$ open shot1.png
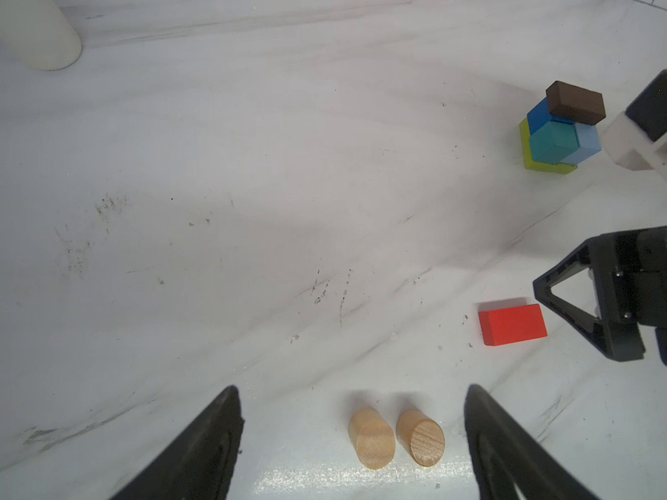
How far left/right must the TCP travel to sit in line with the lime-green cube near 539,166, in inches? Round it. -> right by 9 inches
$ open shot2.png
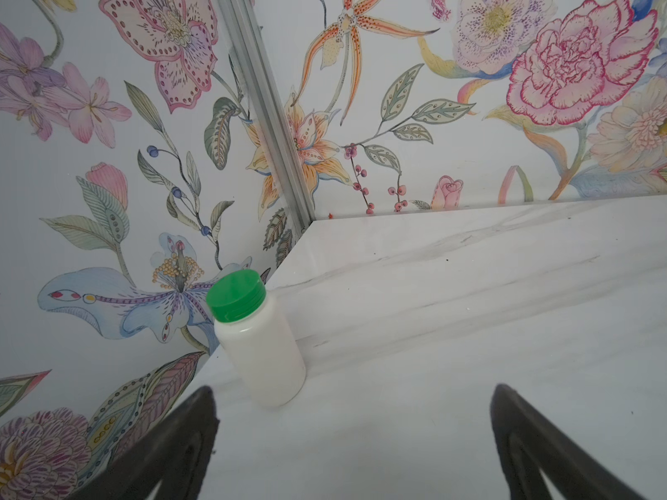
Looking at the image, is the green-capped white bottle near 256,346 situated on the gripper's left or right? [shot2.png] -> left
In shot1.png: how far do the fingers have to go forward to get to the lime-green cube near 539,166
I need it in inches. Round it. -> 11 inches
